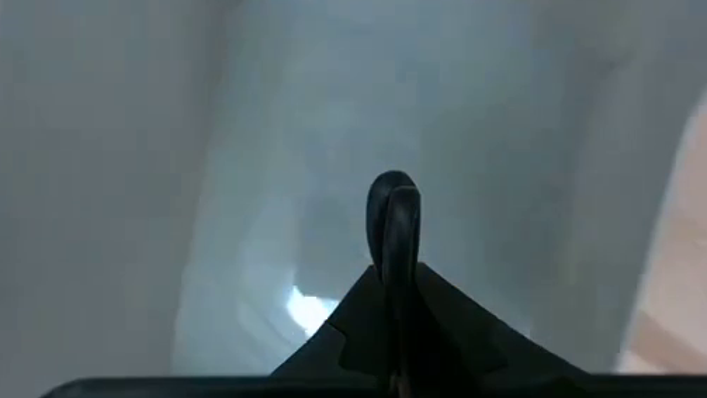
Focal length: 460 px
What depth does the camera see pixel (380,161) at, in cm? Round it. 16 centimetres
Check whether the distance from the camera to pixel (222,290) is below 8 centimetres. no
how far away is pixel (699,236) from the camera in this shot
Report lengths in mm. 139 millimetres
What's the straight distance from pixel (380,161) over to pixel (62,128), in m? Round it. 0.14 metres
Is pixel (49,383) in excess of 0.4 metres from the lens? no
